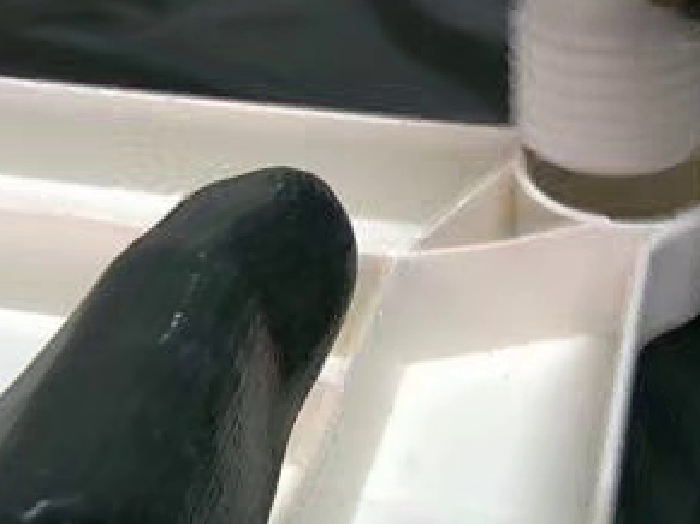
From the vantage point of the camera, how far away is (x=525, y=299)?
207mm

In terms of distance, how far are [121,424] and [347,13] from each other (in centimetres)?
31.6

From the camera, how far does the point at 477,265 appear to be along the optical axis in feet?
0.681

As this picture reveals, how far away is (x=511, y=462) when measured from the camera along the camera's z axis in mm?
186

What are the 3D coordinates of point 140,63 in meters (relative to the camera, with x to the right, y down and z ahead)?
(-0.070, -0.068, 0.344)

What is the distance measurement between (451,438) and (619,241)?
5.4 centimetres

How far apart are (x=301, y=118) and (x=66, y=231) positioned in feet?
0.216

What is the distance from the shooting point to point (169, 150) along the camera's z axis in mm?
282

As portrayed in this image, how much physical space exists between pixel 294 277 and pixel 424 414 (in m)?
0.117

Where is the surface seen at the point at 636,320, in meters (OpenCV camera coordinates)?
(0.058, 0.012, 0.193)

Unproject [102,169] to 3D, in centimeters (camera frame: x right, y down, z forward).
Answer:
(-6.9, -2.7, 29.1)

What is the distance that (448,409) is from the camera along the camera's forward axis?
199 millimetres

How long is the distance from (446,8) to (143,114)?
13.0 cm

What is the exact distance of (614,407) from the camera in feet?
0.580

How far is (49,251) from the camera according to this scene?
24.4 cm

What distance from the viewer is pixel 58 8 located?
0.381 meters

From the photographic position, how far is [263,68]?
334mm
